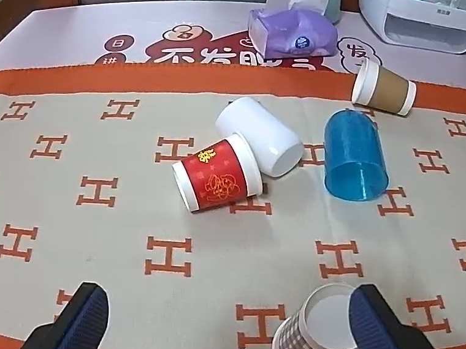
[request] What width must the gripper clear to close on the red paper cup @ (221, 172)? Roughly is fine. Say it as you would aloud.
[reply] eighty-two millimetres
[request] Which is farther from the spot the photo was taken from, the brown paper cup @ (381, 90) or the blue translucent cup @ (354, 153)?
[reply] the brown paper cup
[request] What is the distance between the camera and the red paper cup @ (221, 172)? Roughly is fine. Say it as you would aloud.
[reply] three hundred seventy-nine millimetres
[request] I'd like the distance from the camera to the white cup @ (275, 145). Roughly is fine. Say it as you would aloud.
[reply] four hundred sixteen millimetres
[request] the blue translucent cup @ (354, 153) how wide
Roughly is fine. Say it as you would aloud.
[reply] sixty-eight millimetres
